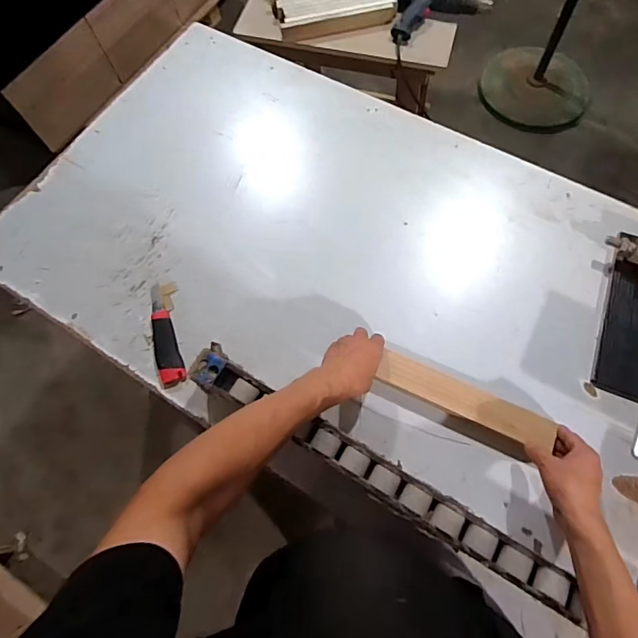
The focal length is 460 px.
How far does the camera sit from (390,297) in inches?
30.52

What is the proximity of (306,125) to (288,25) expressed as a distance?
1.496 feet

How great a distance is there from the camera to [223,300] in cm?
80.2

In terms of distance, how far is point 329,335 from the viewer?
0.80 m

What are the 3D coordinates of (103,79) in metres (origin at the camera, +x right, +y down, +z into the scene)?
(-0.850, -0.954, 1.779)

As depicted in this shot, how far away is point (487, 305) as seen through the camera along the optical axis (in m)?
0.74

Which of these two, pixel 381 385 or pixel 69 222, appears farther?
pixel 69 222

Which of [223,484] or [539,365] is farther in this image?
[539,365]

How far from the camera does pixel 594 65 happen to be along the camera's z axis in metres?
1.99

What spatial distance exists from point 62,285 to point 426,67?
38.35 inches

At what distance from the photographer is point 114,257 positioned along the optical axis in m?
0.84

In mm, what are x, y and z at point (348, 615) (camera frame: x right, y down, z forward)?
(29, 264, 448)

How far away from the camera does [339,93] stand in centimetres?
92.7

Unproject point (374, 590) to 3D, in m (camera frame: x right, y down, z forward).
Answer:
(0.055, 0.257, 0.471)

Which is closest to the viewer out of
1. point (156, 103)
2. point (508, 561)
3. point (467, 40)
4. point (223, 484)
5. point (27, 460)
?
point (223, 484)

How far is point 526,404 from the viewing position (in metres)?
0.70

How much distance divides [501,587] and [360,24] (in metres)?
1.27

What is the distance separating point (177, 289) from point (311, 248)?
246mm

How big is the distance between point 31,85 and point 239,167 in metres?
1.16

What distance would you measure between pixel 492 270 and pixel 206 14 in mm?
2072

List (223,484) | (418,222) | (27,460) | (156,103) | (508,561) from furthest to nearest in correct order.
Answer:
(27,460) → (156,103) → (418,222) → (508,561) → (223,484)

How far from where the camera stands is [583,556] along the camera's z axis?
500 millimetres

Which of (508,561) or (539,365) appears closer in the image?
(508,561)
